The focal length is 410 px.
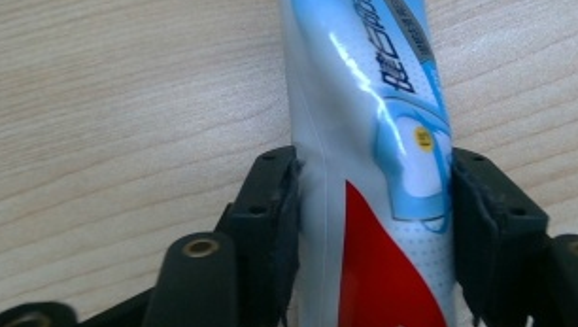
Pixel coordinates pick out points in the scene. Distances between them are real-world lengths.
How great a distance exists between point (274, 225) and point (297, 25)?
40 mm

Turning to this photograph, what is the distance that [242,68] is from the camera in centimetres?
13.5

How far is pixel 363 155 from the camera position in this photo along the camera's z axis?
79mm

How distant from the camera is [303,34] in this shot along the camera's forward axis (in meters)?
0.081

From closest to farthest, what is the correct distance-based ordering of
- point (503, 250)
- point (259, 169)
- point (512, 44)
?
point (503, 250), point (259, 169), point (512, 44)

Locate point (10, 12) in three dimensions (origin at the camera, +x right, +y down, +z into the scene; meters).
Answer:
(-0.097, -0.053, 0.153)

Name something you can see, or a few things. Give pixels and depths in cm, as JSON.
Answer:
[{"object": "toothpaste tube", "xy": [373, 176], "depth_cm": 8.7}]

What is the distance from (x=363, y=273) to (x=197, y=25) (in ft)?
0.335

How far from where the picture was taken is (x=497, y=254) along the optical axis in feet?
0.218

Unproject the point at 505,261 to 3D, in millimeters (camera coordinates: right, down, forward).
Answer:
(37, 17, 67)

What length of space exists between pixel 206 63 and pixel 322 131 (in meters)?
0.070

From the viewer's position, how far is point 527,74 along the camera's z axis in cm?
12.0

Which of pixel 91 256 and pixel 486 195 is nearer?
pixel 486 195

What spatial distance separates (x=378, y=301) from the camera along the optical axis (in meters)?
0.082

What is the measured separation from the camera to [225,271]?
6.4 cm

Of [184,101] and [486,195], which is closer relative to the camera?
[486,195]

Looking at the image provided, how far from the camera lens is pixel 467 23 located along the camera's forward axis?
12.5 cm

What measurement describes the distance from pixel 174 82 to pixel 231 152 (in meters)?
0.031
